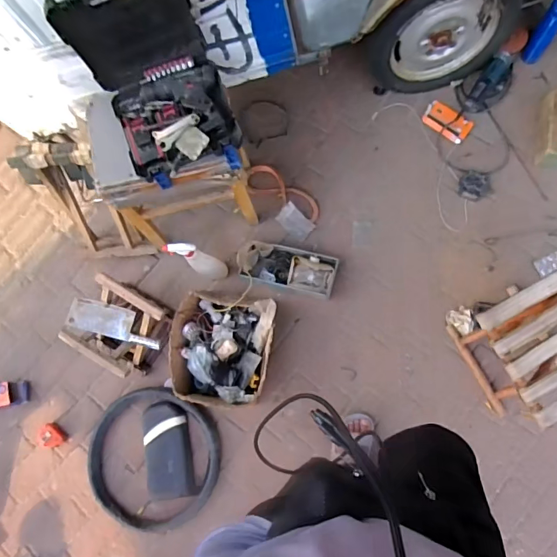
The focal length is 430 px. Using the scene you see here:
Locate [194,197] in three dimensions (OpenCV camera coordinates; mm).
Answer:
(-226, -219, 1230)

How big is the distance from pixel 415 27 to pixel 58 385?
60.17 inches

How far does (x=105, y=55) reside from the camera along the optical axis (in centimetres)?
100.2

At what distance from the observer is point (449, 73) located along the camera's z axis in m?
1.406

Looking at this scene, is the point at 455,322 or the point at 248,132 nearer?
the point at 455,322

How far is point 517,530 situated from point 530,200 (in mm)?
1009

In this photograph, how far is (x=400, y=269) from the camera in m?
1.372

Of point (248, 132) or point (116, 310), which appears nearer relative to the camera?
point (116, 310)

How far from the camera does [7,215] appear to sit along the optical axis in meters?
1.601

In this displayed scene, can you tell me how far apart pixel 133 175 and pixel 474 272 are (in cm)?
102.5

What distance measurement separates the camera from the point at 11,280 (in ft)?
5.144

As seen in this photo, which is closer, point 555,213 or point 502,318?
point 502,318

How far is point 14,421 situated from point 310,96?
144.8 cm

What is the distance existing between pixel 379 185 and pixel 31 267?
47.90 inches

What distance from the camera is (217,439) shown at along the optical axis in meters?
1.334

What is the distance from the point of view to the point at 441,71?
54.99 inches

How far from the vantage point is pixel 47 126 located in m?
1.267

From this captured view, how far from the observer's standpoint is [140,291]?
1.477 m

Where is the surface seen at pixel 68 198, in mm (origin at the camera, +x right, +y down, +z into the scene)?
(-618, -231, 1350)

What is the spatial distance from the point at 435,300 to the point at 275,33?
864 millimetres

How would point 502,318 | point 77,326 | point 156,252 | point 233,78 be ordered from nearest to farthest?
1. point 502,318
2. point 233,78
3. point 77,326
4. point 156,252

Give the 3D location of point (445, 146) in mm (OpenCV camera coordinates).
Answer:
(547, -426, 1410)

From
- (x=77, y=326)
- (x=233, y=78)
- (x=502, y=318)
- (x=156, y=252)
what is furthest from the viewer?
(x=156, y=252)
